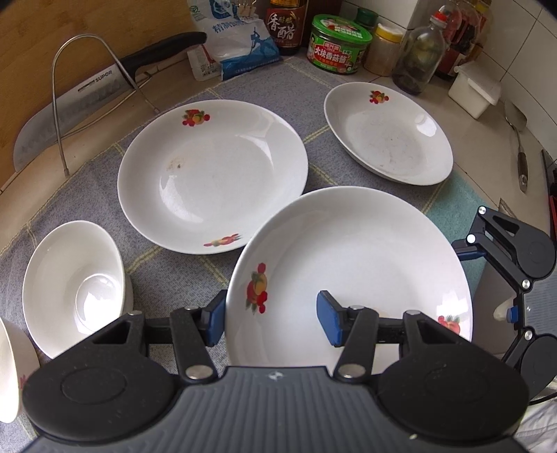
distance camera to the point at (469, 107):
37.9 cm
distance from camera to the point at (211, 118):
26.6 cm
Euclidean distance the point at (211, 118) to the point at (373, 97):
22.7 cm
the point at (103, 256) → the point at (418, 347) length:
22.1 cm
